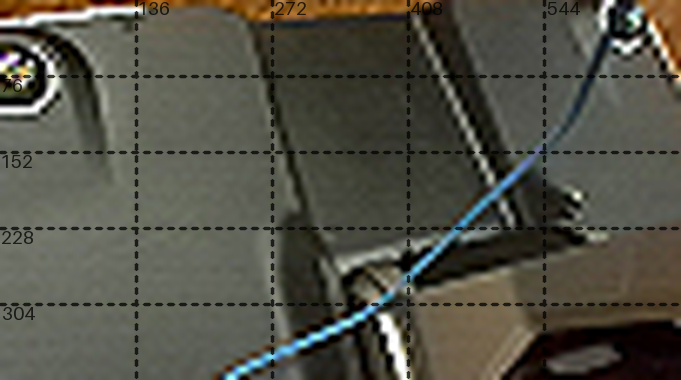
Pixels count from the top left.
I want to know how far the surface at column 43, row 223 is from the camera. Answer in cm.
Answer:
39.6
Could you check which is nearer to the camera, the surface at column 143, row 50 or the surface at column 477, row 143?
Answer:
surface at column 143, row 50
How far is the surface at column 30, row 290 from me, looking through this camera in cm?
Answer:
38.1
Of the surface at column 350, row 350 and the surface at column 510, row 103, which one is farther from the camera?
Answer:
surface at column 510, row 103
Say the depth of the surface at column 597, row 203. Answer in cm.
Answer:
52.0
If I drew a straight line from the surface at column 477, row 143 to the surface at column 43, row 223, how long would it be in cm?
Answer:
34.9
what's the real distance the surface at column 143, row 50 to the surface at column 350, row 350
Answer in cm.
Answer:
26.7
